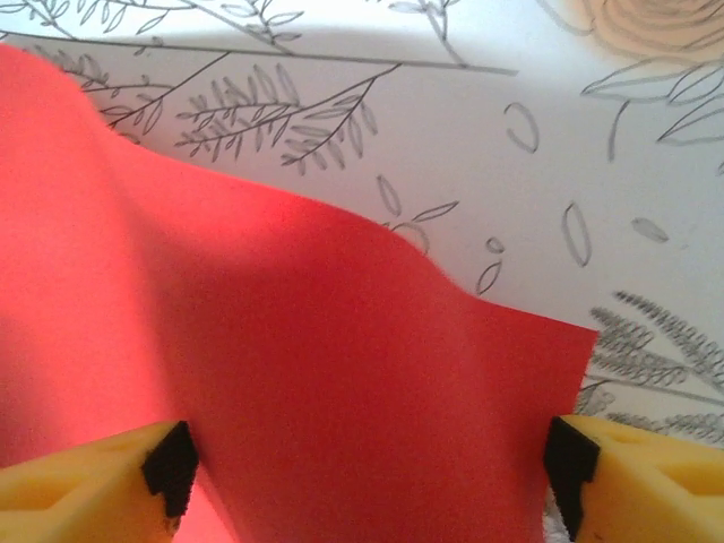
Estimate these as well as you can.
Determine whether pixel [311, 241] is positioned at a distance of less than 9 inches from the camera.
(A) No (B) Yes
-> B
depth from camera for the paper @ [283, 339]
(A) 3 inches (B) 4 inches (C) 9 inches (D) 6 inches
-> B
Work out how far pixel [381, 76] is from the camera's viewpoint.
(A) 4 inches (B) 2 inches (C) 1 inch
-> A
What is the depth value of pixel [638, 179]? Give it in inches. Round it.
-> 3 inches
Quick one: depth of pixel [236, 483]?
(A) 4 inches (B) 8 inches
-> A
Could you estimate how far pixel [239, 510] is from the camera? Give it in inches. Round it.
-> 4 inches
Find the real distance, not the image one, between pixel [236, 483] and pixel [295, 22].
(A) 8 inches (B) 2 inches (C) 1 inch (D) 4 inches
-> D
